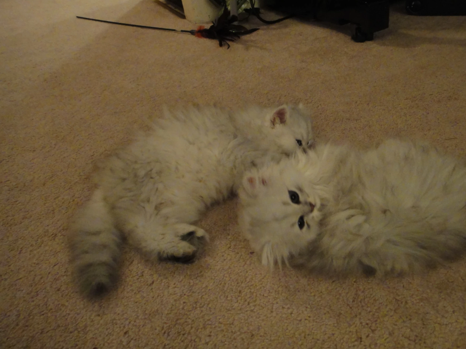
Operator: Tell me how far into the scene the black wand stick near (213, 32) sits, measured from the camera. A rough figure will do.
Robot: About 100 centimeters.
